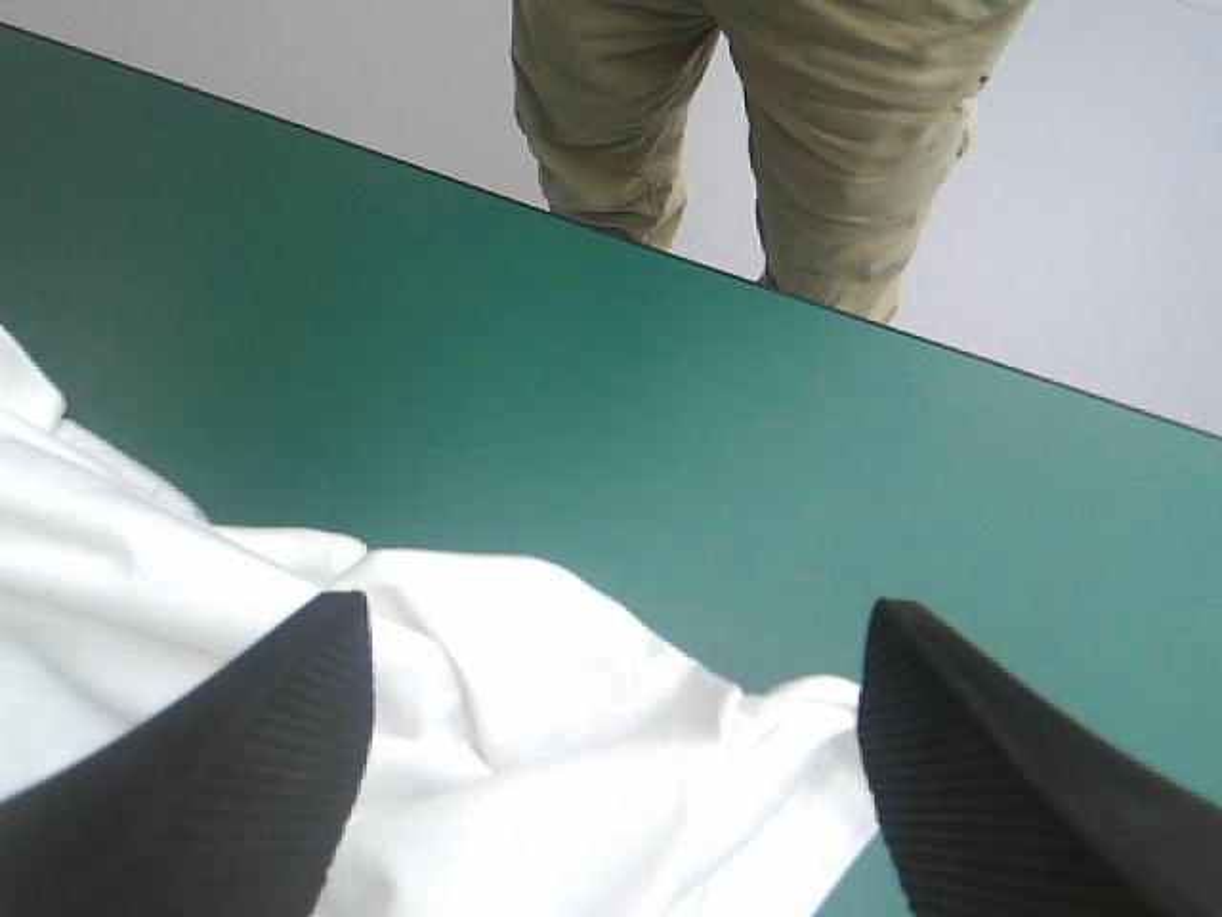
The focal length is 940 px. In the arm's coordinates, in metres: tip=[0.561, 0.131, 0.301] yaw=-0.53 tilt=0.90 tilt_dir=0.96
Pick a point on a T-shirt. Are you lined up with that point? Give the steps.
T-shirt: at (537, 767)
Spot straight below the gripper: (541, 836)
Offset right in the picture ≈ -0.003 m
Offset up in the picture ≈ 0.019 m
Picture right, in the arm's axes = (cos(yaw), sin(yaw)) = (cos(-0.53), sin(-0.53)) = (0.863, -0.506)
Picture up, in the arm's axes = (-sin(yaw), cos(yaw)) = (0.506, 0.863)
Move = offset right × picture right + offset up × picture up = -0.003 × (0.863, -0.506) + 0.019 × (0.506, 0.863) = (0.007, 0.018) m
Goal = tip + move = (0.561, 0.131) + (0.007, 0.018) = (0.568, 0.149) m
Length of the move = √(0.007² + 0.018²) = 0.019 m
Lined up (within 0.02 m)? 0.019 < 0.02, so yes
